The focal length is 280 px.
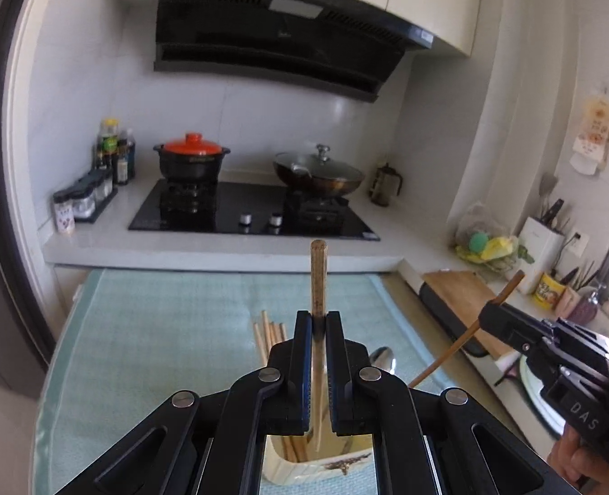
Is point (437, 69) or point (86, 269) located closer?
point (86, 269)

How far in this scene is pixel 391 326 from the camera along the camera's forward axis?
0.62 metres

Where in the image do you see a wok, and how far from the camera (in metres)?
[318, 171], 0.822 metres

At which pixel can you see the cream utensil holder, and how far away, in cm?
(313, 468), 23.6 cm

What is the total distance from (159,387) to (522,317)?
481 mm

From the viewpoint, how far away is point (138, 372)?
0.38m

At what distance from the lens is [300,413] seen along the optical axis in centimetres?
6.6

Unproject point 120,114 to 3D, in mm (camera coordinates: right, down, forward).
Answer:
(-731, -520, 835)

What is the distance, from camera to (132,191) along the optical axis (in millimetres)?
844

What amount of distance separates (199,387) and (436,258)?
78.5 cm

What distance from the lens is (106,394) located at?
0.32 meters

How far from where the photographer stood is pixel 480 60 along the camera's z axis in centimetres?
67.3

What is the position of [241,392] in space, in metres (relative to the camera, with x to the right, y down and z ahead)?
(-0.018, 0.042, 0.071)

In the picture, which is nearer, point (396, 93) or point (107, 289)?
point (107, 289)

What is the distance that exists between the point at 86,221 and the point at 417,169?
1.20 metres

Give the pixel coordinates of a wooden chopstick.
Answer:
(318, 275)

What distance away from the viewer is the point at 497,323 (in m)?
0.13

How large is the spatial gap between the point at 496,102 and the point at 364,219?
2.212ft

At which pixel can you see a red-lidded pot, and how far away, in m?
(192, 157), 0.723 m

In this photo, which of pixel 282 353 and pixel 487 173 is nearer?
pixel 282 353

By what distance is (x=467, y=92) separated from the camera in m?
0.76

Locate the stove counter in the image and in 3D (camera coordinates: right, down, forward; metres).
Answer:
(227,252), at (-0.185, 0.011, 0.651)

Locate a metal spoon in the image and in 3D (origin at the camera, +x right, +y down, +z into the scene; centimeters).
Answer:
[383, 358], at (10.8, 15.2, 35.0)
